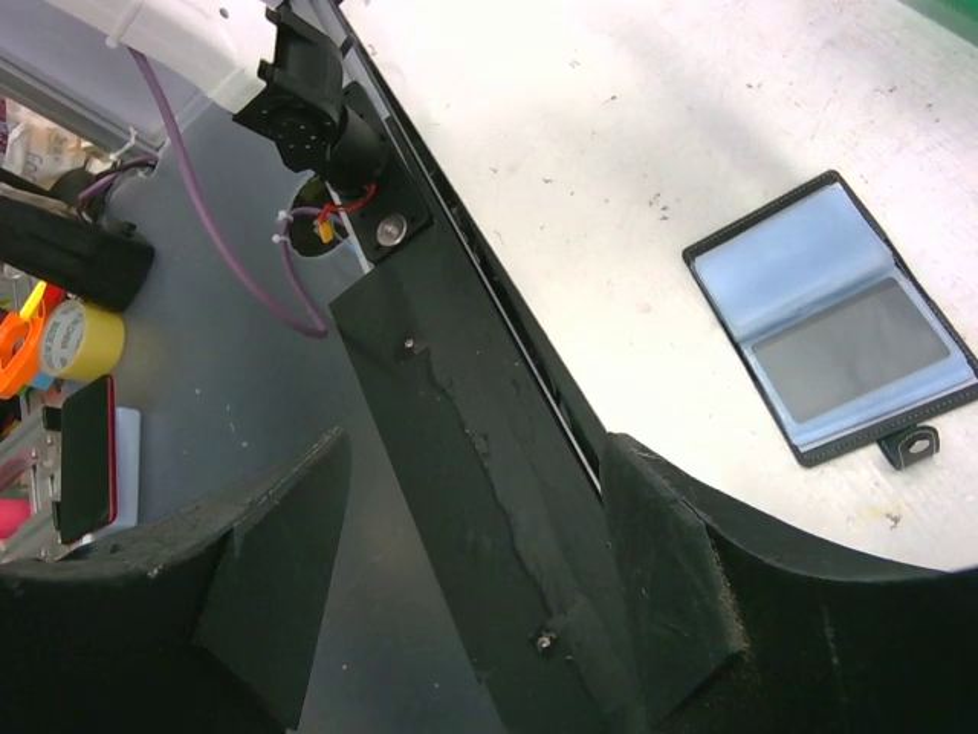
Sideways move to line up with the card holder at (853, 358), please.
Just about 21.3 cm right.
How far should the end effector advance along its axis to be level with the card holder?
About 14.0 cm.
